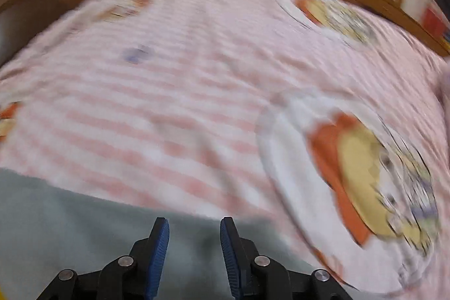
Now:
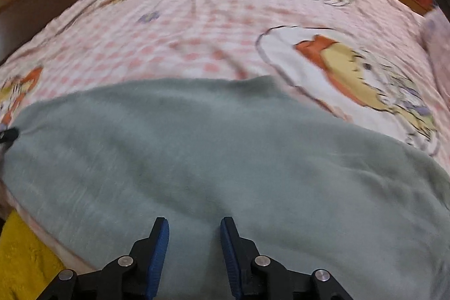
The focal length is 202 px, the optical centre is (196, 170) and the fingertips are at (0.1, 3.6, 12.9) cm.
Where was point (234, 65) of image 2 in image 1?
[226, 182]
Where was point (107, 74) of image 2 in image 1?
[77, 157]
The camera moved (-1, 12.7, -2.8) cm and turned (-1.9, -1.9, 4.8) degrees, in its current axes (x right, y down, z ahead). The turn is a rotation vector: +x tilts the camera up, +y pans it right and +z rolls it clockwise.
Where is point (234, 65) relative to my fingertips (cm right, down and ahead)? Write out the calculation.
Match in image 1: (226, 182)
Lens distortion: too large to triangulate
Depth ~ 21.3 cm
Right of the camera ~ 4.5 cm
Down from the camera ~ -12.5 cm
From the fingertips = (right, down, depth) - fingertips = (4.5, -12.5, 21.3) - (0.1, 3.6, 12.9) = (4.4, -16.1, 8.4) cm
Would closing now pinch that exact spot? no
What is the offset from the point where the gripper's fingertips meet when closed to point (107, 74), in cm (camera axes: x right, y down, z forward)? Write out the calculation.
Match in image 1: (77, 157)
Lens distortion: too large to triangulate
Depth ~ 24.8 cm
Right of the camera ~ -12.8 cm
Down from the camera ~ -13.9 cm
From the fingertips = (right, down, depth) - fingertips = (-12.8, -13.9, 24.8) - (0.1, 3.6, 12.9) = (-12.9, -17.5, 11.9) cm
Would closing now pinch that exact spot? no
